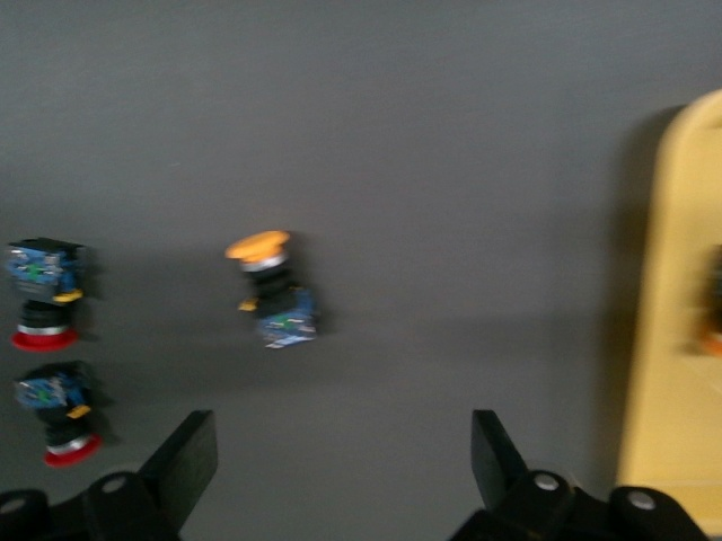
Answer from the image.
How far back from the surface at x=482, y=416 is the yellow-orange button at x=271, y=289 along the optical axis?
Roughly 16.0 centimetres.
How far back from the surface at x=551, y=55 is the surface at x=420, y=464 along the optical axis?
Roughly 9.4 centimetres.
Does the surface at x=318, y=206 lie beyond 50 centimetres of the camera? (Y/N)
N
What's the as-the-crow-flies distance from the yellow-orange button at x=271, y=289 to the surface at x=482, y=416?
It comes to 19.3 centimetres.
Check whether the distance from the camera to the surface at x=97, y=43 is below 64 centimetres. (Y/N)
Y
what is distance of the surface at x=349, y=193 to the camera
It's about 30.4 centimetres away.
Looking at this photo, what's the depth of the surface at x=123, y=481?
Roughly 10.6 centimetres from the viewpoint.
